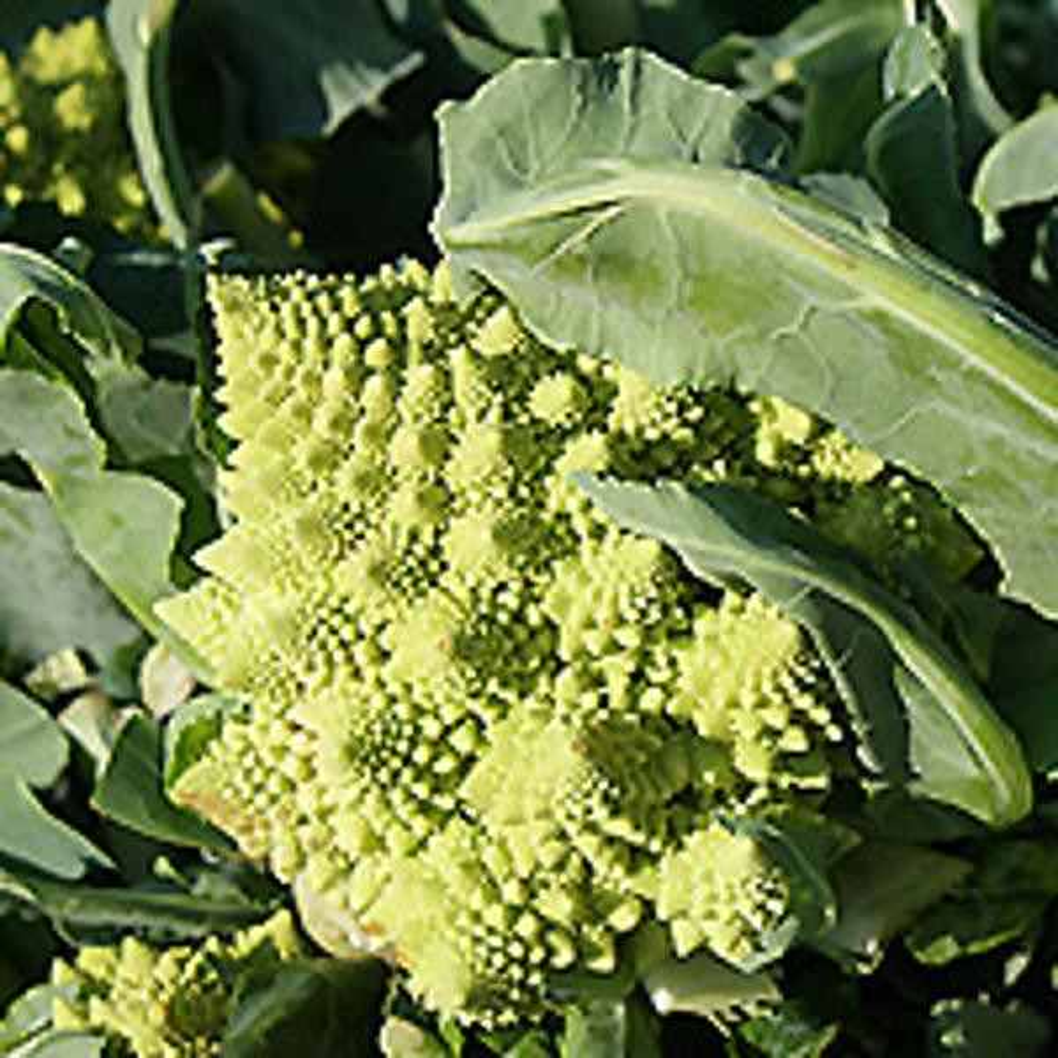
please estimate depth for the large green leaf at (849,637)
Answer in cm. A rough figure will do.
Answer:
about 49 cm
From the camera's point of view, is the point at (1050,820) more than 84 cm away? Return a boolean.
Answer:
false
What's the camera's distance to the green vegetable at (503,644)? Answer in cm. A rough figure will do.
Answer:
about 51 cm
How far is the large green leaf at (849,637) away from the point at (921,39)? Answer in cm. A rough figure will do.
Answer:
about 15 cm
